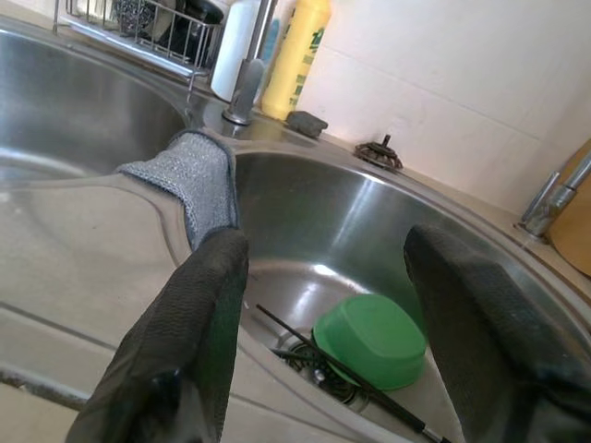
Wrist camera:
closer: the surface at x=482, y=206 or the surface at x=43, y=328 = the surface at x=43, y=328
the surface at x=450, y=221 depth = 0.497 metres
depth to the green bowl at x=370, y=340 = 0.431 metres
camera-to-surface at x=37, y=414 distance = 0.113 metres
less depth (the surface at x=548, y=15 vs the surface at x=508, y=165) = the surface at x=548, y=15
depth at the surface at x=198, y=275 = 0.072 metres
